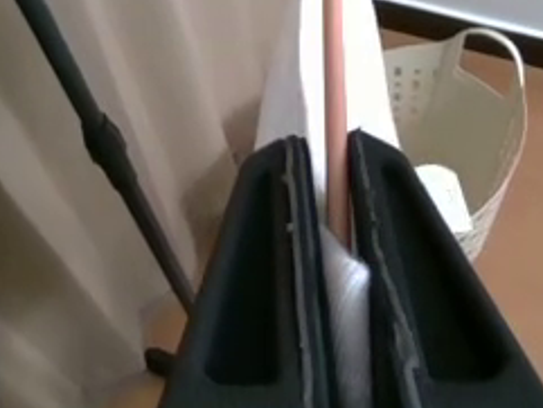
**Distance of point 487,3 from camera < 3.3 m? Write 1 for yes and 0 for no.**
1

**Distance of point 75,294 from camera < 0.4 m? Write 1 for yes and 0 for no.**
0

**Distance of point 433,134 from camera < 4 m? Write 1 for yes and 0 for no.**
1

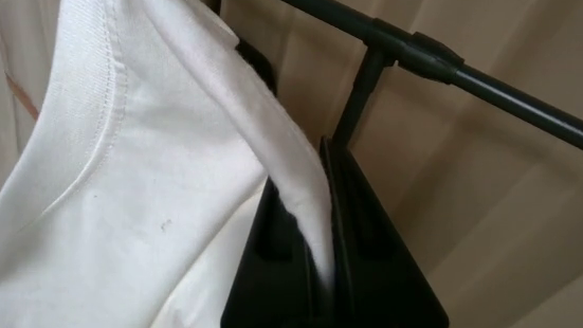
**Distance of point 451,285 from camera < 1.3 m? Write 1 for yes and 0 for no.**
1

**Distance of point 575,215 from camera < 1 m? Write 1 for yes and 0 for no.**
1

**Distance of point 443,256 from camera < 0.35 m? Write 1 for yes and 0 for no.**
0

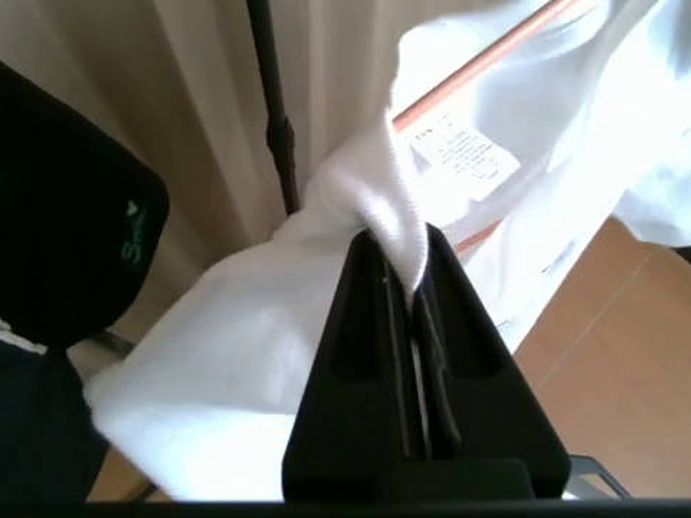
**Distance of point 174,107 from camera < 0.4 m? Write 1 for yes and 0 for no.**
0

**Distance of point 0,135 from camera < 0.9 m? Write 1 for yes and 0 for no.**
1

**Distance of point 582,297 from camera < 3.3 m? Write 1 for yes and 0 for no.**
1

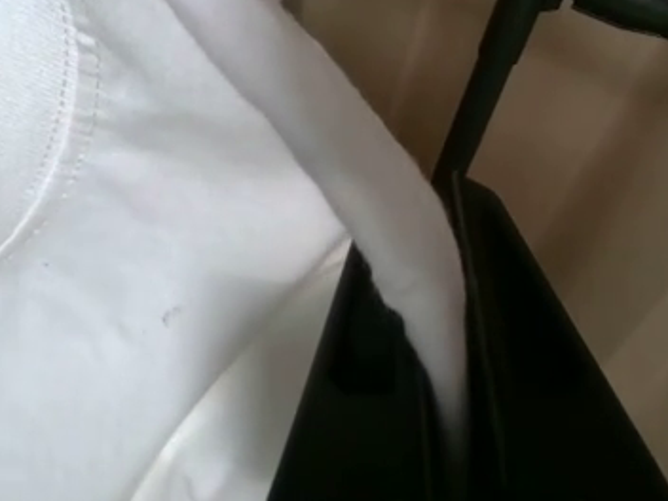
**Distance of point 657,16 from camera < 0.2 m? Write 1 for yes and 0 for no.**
0

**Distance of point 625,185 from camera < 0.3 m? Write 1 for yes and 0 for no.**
0

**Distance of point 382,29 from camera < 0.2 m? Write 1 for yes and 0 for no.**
0

